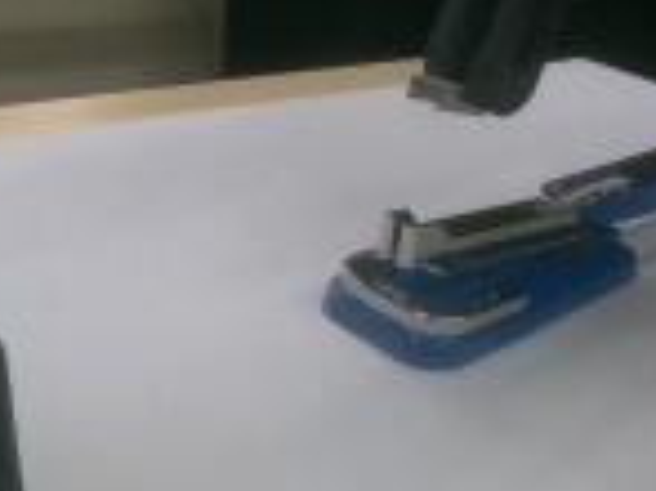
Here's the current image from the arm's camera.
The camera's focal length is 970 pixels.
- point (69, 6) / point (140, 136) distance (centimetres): 134.1
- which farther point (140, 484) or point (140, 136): point (140, 136)
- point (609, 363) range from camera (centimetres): 32.1
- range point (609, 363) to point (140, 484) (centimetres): 16.4
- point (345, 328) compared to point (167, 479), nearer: point (167, 479)
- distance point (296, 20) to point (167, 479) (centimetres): 143.8
